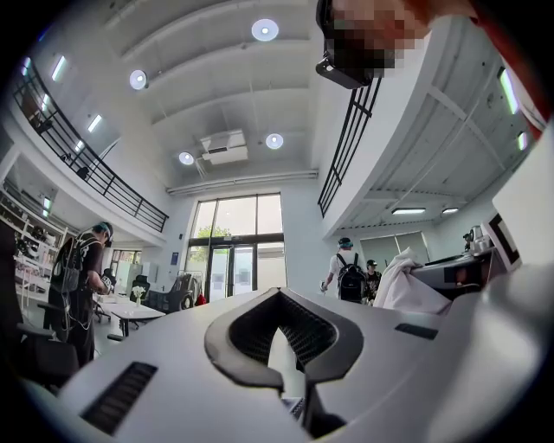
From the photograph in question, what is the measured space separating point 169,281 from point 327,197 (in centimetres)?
584.1

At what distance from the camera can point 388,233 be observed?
3858 mm

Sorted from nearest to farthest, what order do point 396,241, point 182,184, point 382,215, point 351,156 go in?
point 351,156 → point 382,215 → point 396,241 → point 182,184

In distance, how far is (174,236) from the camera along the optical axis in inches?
163.92

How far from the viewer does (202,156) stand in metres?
3.835

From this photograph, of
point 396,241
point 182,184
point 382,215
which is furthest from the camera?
point 182,184

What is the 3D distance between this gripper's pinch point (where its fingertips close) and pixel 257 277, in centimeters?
409.9

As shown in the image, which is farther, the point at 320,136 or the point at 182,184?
the point at 182,184

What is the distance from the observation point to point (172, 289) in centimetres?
320.9

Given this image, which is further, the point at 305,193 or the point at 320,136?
the point at 305,193

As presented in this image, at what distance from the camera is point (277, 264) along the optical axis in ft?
12.972

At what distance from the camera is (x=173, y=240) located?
4089 mm

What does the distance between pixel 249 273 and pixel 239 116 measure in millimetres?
5064

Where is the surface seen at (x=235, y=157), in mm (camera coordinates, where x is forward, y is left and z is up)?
(4109, 1463, 2234)

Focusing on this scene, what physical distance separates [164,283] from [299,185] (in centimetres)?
605.8

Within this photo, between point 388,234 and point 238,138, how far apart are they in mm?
5982

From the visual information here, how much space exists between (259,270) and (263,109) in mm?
5055

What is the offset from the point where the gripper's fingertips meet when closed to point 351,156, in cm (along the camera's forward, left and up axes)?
(201.1, -138.0, 131.2)

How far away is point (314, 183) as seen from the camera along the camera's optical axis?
4838mm

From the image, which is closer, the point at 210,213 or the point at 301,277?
the point at 301,277

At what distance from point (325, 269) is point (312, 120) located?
4647mm

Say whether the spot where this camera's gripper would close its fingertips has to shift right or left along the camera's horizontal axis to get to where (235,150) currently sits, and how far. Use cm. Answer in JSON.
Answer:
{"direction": "left", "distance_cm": 137.6}

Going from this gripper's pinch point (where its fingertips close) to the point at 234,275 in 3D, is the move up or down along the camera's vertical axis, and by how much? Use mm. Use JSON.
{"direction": "down", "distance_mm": 1632}

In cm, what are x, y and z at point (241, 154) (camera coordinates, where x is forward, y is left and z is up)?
(401.2, 122.4, 229.8)

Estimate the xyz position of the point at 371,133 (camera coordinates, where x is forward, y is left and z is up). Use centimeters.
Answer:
(139.0, -132.8, 125.7)

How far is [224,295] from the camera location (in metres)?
3.607

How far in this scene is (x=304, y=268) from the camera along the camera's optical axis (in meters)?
3.654
